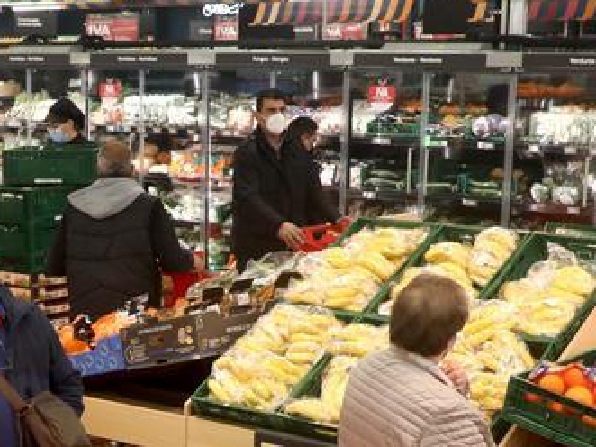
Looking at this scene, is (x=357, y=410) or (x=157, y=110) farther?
(x=157, y=110)

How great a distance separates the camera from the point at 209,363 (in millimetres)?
5456

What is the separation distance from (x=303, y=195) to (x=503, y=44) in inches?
98.7

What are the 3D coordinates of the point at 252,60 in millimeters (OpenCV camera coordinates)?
(-375, -1324, 10183)

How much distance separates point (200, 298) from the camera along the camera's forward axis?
18.4 feet

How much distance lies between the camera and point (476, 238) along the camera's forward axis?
5546mm

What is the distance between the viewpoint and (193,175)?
1107cm

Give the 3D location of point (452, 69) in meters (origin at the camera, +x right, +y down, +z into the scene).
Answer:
(1.11, -1.11, 9.25)

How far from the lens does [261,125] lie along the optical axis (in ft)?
25.0

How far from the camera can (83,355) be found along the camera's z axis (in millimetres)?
5110

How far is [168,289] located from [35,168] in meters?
2.06

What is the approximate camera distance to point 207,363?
5463 mm

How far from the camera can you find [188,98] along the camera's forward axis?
11.1m

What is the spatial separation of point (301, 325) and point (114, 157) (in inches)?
74.9

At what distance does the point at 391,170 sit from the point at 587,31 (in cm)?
293

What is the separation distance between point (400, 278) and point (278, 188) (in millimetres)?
2563

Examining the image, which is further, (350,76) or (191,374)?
(350,76)

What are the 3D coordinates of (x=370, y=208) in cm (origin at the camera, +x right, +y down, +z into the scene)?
(57, -12, 1012)

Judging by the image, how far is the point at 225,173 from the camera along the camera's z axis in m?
10.9

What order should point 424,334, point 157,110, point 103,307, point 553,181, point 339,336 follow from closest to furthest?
point 424,334
point 339,336
point 103,307
point 553,181
point 157,110

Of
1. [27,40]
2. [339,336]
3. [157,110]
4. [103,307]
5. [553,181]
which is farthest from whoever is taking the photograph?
[27,40]

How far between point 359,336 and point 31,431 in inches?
65.2

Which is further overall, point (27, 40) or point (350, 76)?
point (27, 40)
